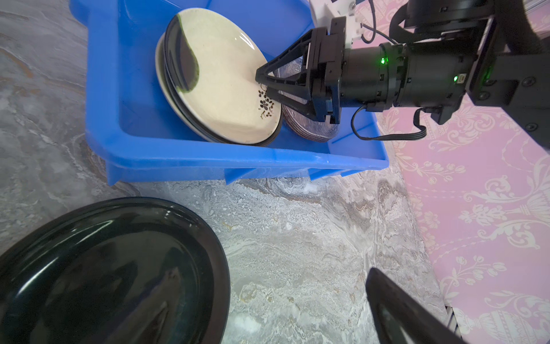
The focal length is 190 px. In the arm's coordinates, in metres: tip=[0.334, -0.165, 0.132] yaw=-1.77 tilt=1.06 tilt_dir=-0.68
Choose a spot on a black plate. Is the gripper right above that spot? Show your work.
Black plate: at (119, 274)
Going straight down, the gripper lands at: (195, 270)
Gap right in the picture: about -0.055 m
Gap up in the picture: about -0.001 m
Picture right, in the arm's axes = (cos(yaw), sin(yaw)) = (cos(-1.77), sin(-1.77)) = (-0.198, -0.980)
Picture up, in the arm's axes = (-sin(yaw), cos(yaw)) = (0.980, -0.198)
Move = gap right * picture right + gap up * picture up = -0.055 * (-0.198, -0.980) + (-0.001) * (0.980, -0.198) = (0.010, 0.054) m
New position = tip + move = (0.334, -0.165) + (0.010, 0.054) = (0.344, -0.111) m
Length of the move = sqrt(0.010^2 + 0.054^2) = 0.055 m
Lined up (within 0.02 m)? 0.055 >= 0.02, so no
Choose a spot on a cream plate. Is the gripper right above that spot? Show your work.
Cream plate: at (220, 92)
Going straight down, the gripper lands at: (195, 270)
Gap right in the picture: about -0.005 m (measured in the arm's xy plane; from this camera angle, the point appears right of the landing spot)
Gap up in the picture: about 0.177 m
Picture right, in the arm's axes = (cos(yaw), sin(yaw)) = (cos(-1.77), sin(-1.77)) = (-0.198, -0.980)
Picture up, in the arm's axes = (-sin(yaw), cos(yaw)) = (0.980, -0.198)
Move = gap right * picture right + gap up * picture up = -0.005 * (-0.198, -0.980) + 0.177 * (0.980, -0.198) = (0.174, -0.030) m
New position = tip + move = (0.334, -0.165) + (0.174, -0.030) = (0.508, -0.195) m
Length of the move = sqrt(0.174^2 + (-0.030)^2) = 0.177 m
Lined up (within 0.02 m)? 0.177 >= 0.02, so no
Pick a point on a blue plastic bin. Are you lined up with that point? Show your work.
Blue plastic bin: at (149, 148)
Going straight down, the gripper lands at: (195, 270)
Gap right in the picture: about -0.062 m
Gap up in the picture: about 0.055 m
Picture right, in the arm's axes = (cos(yaw), sin(yaw)) = (cos(-1.77), sin(-1.77)) = (-0.198, -0.980)
Picture up, in the arm's axes = (-sin(yaw), cos(yaw)) = (0.980, -0.198)
Move = gap right * picture right + gap up * picture up = -0.062 * (-0.198, -0.980) + 0.055 * (0.980, -0.198) = (0.066, 0.050) m
New position = tip + move = (0.334, -0.165) + (0.066, 0.050) = (0.400, -0.115) m
Length of the move = sqrt(0.066^2 + 0.050^2) = 0.083 m
Lined up (within 0.02 m)? 0.083 >= 0.02, so no
